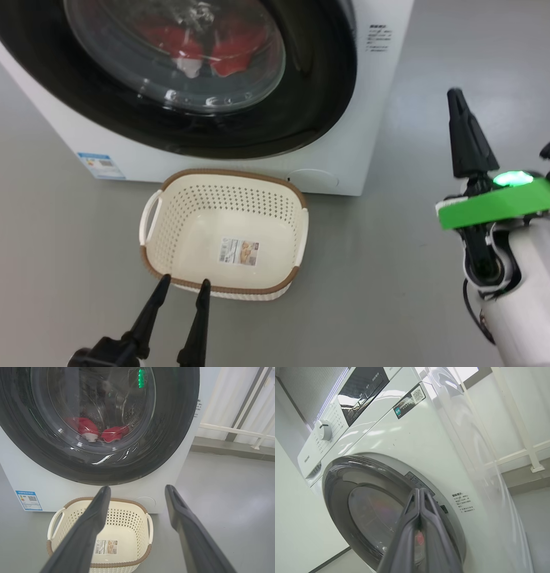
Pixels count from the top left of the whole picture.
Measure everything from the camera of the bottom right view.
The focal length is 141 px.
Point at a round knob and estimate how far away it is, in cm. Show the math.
Position in the image: (323, 430)
Edge pixels: (323, 420), (323, 440)
Span in the image = 440 − 420 = 20 px
Real span ≈ 4.3 cm
Distance from the camera = focal length × real span ÷ span in the image = 141 × 4.3 ÷ 20 = 30.3 cm
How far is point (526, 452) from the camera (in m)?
0.92
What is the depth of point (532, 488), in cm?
88.7
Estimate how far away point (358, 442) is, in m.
0.29
